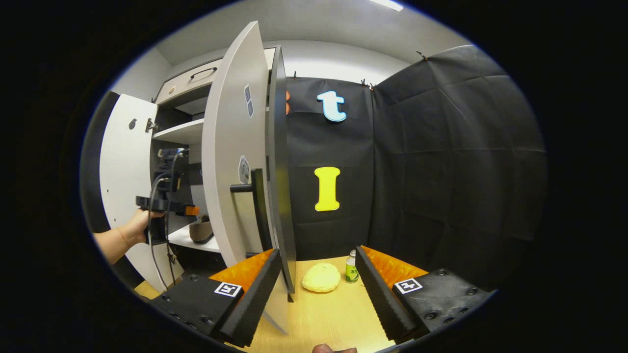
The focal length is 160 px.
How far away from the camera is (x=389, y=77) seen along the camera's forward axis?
814mm

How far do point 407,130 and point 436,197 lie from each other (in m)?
0.46

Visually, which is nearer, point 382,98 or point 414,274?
point 414,274

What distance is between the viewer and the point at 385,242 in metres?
0.96

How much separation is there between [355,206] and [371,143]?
0.54 meters

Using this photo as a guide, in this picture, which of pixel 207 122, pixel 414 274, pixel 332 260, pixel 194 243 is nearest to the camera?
pixel 414 274

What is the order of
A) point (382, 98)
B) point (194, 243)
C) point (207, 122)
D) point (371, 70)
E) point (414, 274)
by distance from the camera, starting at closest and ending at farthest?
1. point (414, 274)
2. point (207, 122)
3. point (194, 243)
4. point (382, 98)
5. point (371, 70)

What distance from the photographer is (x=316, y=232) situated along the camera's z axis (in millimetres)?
1058

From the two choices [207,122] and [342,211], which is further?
[342,211]

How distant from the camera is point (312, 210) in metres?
1.04

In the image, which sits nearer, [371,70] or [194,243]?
[194,243]

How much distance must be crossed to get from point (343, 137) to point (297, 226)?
771 millimetres

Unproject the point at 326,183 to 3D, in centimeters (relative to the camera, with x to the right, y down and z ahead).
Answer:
(7.7, 2.1, 104.5)

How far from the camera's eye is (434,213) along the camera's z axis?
0.61 m

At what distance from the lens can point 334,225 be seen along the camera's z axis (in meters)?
1.08

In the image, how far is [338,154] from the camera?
1046mm

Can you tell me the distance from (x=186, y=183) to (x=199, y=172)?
3.91 inches

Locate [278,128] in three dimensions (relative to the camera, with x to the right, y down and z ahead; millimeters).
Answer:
(-106, -170, 425)

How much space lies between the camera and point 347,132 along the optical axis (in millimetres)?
1048

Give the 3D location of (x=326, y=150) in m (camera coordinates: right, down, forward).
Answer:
(0.073, -0.227, 1.029)

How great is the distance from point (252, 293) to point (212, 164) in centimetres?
12.4

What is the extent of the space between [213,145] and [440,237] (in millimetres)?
916

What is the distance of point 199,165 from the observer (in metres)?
0.63
